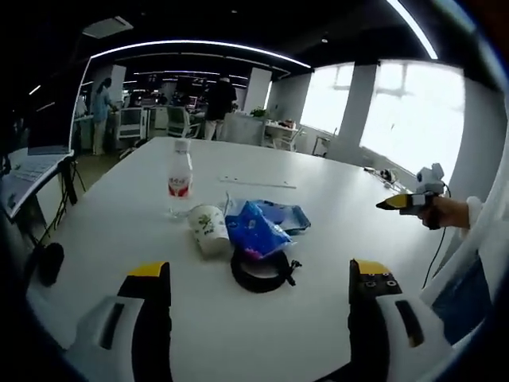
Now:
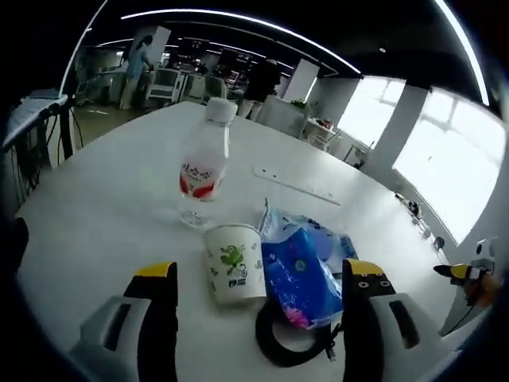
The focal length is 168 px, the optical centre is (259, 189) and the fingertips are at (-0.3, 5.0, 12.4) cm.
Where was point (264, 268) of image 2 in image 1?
[227, 226]
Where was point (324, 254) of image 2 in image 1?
[276, 218]
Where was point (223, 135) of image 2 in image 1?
[186, 158]
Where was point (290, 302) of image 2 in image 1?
[248, 245]
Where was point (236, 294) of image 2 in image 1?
[210, 238]
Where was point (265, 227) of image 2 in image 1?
[228, 209]
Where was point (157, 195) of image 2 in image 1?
[154, 206]
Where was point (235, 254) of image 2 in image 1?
[206, 218]
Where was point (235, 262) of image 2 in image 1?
[206, 222]
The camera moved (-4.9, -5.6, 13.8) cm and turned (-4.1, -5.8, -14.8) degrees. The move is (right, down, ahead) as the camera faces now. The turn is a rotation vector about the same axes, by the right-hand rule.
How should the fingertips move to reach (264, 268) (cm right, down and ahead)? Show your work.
Same point in image 1: (227, 226)
Lens distortion: small
Without the rotation = (227, 226) rotated by (4.1, 5.8, 14.8) degrees = (238, 206)
Parallax in y = 206 - 268 = -62 px
Pixels from centre = 206 - 189 = 17 px
Depth = (focal length * move down - pixels from centre * move ahead) / parallax = (168 * (-5.6) - 17 * 13.8) / (-62) = (-940.8 - 234.6) / (-62) = -1175.4 / (-62) = 19.0 cm
Right of the camera ≈ 0.6 cm
Down from the camera ≈ 9.8 cm
Offset = (right, down, depth) - fingertips = (0.6, 9.8, 19.0) - (-0.3, 5.0, 12.4) = (0.9, 4.8, 6.6) cm
Between the fingers? no
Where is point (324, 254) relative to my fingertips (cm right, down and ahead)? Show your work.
Same point in image 1: (276, 218)
Lens distortion: too large to triangulate
Depth ≈ 27.1 cm
Right of the camera ≈ 11.8 cm
Down from the camera ≈ 11.8 cm
Offset = (right, down, depth) - fingertips = (11.8, 11.8, 27.1) - (-0.3, 5.0, 12.4) = (12.1, 6.8, 14.7) cm
Between the fingers? no
